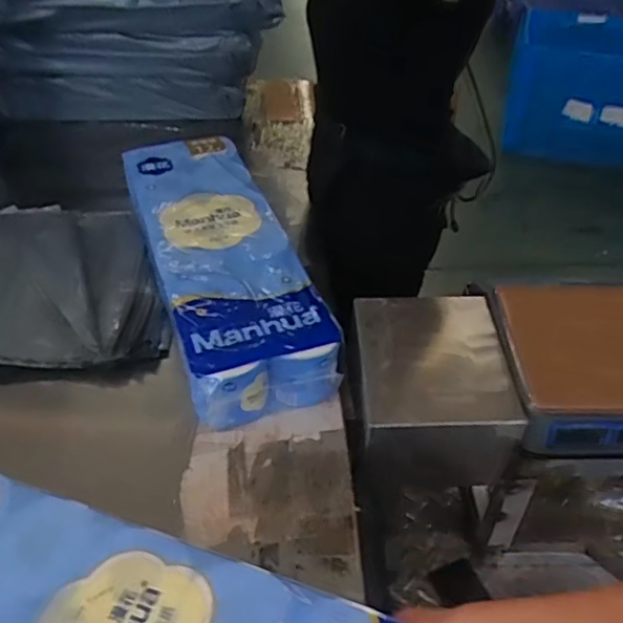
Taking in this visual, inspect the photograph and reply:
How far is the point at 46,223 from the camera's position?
115.1 cm

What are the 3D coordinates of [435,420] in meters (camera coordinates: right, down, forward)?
(0.159, 0.139, 0.804)

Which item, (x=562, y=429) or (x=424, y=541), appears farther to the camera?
(x=424, y=541)

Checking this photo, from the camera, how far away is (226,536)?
741mm

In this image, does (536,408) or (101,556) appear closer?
(101,556)

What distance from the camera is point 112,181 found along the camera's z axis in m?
1.571

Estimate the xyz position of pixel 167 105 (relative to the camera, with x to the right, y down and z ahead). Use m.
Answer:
(-0.329, -0.471, 1.437)

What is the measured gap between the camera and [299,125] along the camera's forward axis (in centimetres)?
149.1

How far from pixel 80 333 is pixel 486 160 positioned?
0.802 metres

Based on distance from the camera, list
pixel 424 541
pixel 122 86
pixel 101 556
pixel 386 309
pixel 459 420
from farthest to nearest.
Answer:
pixel 122 86
pixel 424 541
pixel 386 309
pixel 459 420
pixel 101 556

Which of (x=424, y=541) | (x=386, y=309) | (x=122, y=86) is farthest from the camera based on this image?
(x=122, y=86)

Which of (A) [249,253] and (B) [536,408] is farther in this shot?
(A) [249,253]

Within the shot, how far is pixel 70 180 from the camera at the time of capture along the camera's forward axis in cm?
155.6

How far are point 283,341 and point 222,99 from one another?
0.825 m

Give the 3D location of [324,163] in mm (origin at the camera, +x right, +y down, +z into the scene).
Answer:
(23, -262, 1111)

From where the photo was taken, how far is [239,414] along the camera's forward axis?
85.3 cm

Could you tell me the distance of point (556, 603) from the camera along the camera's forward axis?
505 millimetres

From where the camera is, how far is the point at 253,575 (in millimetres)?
604

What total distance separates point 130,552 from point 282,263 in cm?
48.3

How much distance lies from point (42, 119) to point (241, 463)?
1046mm

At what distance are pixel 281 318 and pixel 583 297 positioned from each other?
18.95 inches

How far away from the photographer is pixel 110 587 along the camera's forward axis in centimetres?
59.2

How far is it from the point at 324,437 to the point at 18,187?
43.56 inches
